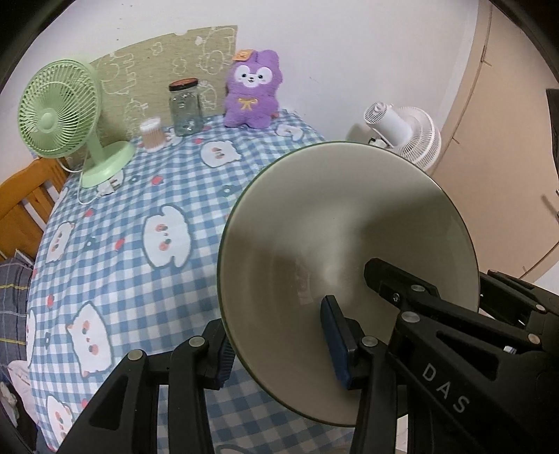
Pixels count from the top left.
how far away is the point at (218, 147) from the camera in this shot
The point at (218, 147) sits about 41.4 cm away.
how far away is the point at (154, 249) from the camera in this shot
The point at (154, 249) sits about 26.1 cm away.
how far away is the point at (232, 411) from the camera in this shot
The point at (232, 411) sits about 16.3 cm away.
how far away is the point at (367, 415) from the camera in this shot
The point at (367, 415) sits about 4.2 cm away.
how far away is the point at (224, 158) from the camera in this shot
The point at (224, 158) sits about 39.0 cm away.
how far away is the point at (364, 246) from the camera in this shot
The point at (364, 246) sits about 13.1 cm away.
